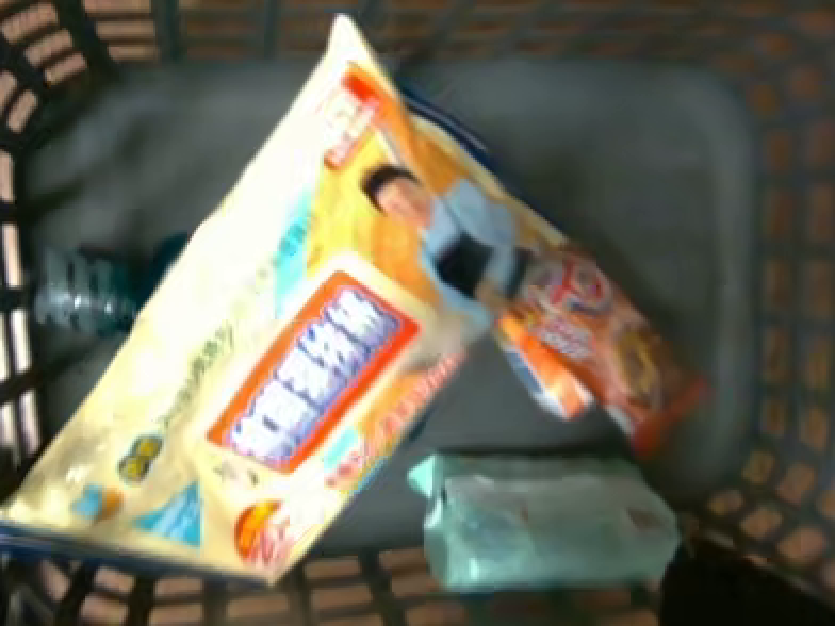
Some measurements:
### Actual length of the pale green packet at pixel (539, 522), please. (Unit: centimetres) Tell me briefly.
Best guess, 11.2 cm.

